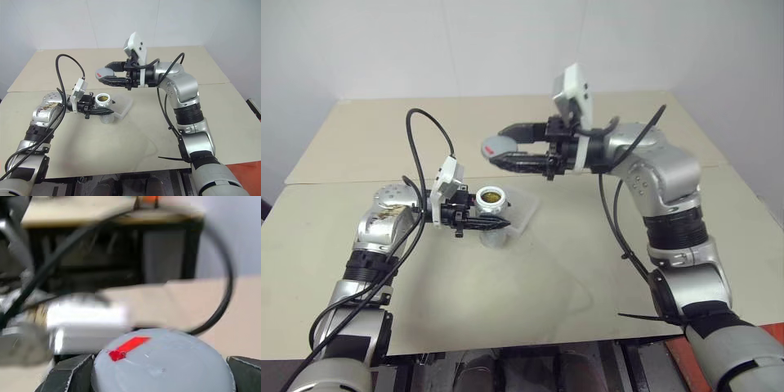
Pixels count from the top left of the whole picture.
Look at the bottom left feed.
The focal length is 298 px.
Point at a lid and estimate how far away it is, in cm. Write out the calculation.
Pixel: (161, 389)
Edges: (92, 390), (235, 390)
Size in the image = 235 − 92 = 143 px
True size ≈ 4.5 cm
Distance = focal length × true size / size in the image = 298 × 4.5 / 143 = 9.4 cm
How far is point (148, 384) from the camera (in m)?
0.09
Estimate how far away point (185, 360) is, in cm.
10.2
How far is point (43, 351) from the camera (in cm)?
25.9
